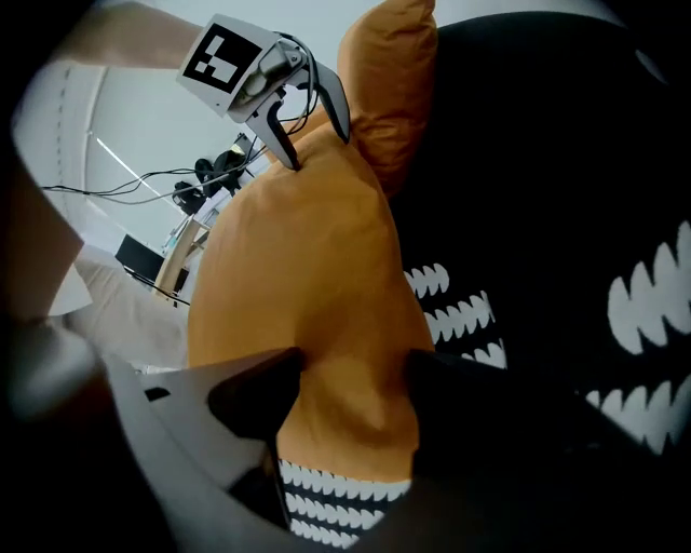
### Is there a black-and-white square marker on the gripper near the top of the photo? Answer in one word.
Yes

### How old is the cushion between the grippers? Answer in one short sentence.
I can't tell its age from the photo.

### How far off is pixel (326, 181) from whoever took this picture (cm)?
17.1 cm

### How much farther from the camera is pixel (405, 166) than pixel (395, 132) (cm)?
5.5 cm

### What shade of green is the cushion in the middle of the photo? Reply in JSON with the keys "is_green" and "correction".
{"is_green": false, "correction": "The cushion in the middle is orange, not green."}

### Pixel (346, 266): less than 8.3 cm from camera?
nope

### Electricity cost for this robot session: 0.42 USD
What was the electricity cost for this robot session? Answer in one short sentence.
The electricity cost was 0.42 USD.

